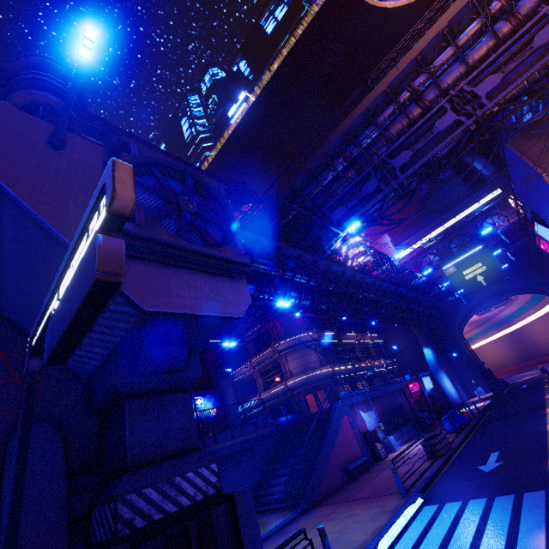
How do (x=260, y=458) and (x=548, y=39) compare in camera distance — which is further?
(x=260, y=458)

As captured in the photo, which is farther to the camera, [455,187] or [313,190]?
[455,187]

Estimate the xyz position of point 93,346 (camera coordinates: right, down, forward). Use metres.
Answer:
(-5.47, 2.16, 8.28)

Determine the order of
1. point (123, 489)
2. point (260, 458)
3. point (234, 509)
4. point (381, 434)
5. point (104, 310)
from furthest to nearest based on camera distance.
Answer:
1. point (381, 434)
2. point (260, 458)
3. point (234, 509)
4. point (123, 489)
5. point (104, 310)

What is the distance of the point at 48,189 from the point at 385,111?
59.2ft

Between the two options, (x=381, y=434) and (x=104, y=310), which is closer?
(x=104, y=310)

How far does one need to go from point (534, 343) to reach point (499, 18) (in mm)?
63869

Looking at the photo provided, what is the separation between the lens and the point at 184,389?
9453mm

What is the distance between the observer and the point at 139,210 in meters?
7.21

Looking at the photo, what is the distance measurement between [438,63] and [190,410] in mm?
21102

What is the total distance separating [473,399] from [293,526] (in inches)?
1441

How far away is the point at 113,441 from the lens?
8117mm

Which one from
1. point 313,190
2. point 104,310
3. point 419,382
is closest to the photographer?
point 104,310

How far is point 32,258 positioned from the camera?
23.6 ft

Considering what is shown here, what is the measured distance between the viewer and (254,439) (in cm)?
2202

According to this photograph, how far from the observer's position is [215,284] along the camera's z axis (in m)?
9.07

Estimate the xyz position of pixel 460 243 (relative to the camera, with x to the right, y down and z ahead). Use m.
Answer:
(31.54, -5.32, 46.62)

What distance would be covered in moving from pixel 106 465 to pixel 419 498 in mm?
11509

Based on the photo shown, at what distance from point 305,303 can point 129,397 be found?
12.2m

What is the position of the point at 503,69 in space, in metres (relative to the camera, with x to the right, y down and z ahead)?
(11.54, -10.33, 13.86)

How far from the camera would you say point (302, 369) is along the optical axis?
107 ft

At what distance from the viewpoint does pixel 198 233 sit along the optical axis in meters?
9.13

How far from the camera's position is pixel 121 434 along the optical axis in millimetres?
7832
